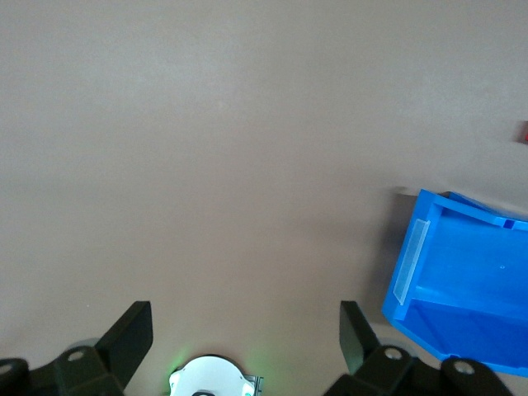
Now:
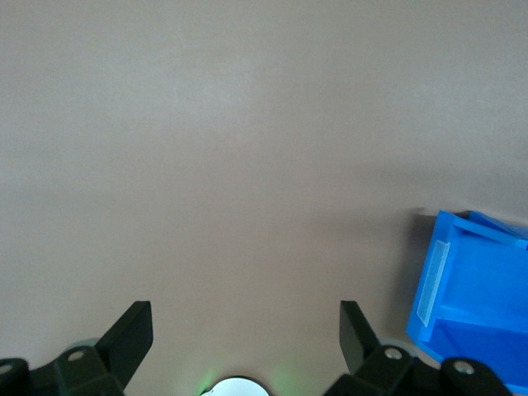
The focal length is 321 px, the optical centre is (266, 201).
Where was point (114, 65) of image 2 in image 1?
[88, 19]
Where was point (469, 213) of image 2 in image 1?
[449, 193]
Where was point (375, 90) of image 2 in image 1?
[363, 63]
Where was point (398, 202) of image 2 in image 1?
[381, 180]
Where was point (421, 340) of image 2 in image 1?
[397, 318]
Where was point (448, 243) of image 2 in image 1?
[428, 222]
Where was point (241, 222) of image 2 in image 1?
[219, 195]
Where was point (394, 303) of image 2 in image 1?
[371, 282]
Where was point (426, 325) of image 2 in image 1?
[401, 304]
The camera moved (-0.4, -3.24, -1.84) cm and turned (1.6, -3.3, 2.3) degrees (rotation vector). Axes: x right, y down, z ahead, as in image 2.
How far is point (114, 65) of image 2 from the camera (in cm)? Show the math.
Match in image 1: (88, 19)
Lens distortion: small
Without the rotation = (88, 19) rotated by (-1.6, 3.3, -2.3) degrees = (107, 42)
Shift in y = 42 - 65 = -23 px
Pixels from centre = 42 - 201 = -159 px
Depth = (focal length × move down - pixels from centre × move ahead) / shift = (321 × (-3.24) - (-159) × (-1.84)) / (-23) = (-1040.04 - 292.56) / (-23) = -1332.6 / (-23) = 57.9 cm
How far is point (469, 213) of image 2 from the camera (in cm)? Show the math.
Match in image 1: (449, 193)
Lens distortion: small
Without the rotation = (449, 193) rotated by (-1.6, 3.3, -2.3) degrees = (474, 194)
Shift in y = 194 - 213 = -19 px
Pixels from centre = 194 - 201 = -7 px
Depth = (focal length × move down - pixels from centre × move ahead) / shift = (321 × (-3.24) - (-7) × (-1.84)) / (-19) = (-1040.04 - 12.88) / (-19) = -1052.92 / (-19) = 55.4 cm
